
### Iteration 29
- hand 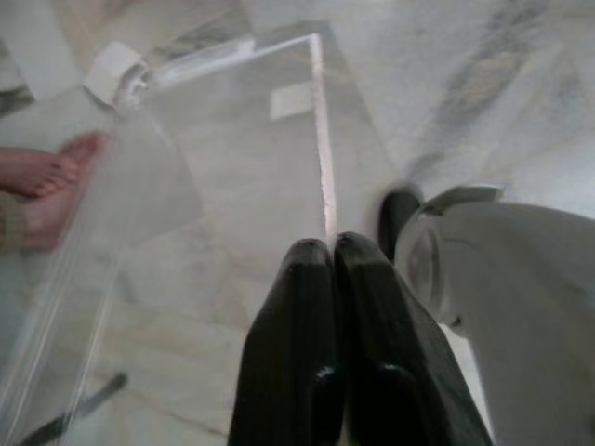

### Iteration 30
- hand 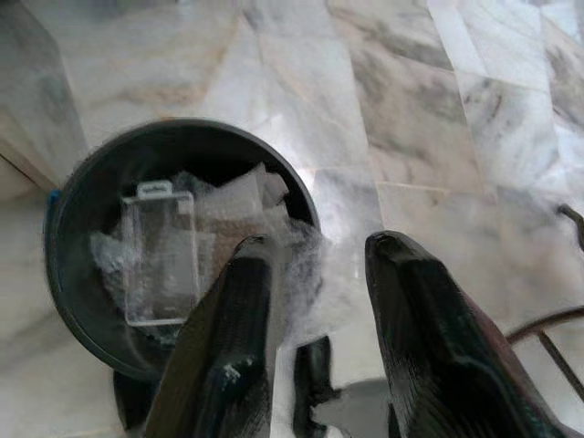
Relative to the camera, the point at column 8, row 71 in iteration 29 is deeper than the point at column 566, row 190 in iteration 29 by 19.1 centimeters.
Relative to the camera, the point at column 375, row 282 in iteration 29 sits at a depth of 7.1 centimeters.
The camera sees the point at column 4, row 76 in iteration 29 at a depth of 78.5 centimeters.
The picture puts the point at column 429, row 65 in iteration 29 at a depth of 62.1 centimeters.
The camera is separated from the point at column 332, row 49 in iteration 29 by 64.1 centimeters.
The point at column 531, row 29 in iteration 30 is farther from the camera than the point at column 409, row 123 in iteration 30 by 21.0 centimeters.
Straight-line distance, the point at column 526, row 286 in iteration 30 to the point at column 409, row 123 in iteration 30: 48.7 centimeters.
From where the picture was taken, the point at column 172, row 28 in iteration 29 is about 68.8 centimeters away.
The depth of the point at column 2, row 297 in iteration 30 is 56.7 centimeters.
